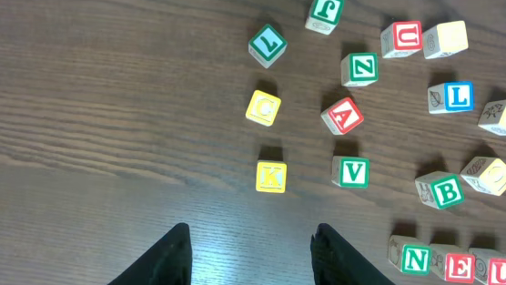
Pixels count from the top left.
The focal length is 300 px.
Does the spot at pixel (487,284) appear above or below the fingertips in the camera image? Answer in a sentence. The spot at pixel (487,284) appears below the fingertips in the camera image.
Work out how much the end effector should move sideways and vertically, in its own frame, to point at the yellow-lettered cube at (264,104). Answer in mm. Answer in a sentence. The in-plane displacement from the gripper axis to the yellow-lettered cube at (264,104) amounts to 16 millimeters right and 33 millimeters down.
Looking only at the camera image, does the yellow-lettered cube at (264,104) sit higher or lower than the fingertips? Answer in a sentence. In the camera image, the yellow-lettered cube at (264,104) appears higher than the fingertips.
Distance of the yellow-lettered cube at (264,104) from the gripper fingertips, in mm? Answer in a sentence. The straight-line distance between the gripper tips and the yellow-lettered cube at (264,104) is 223 millimeters.
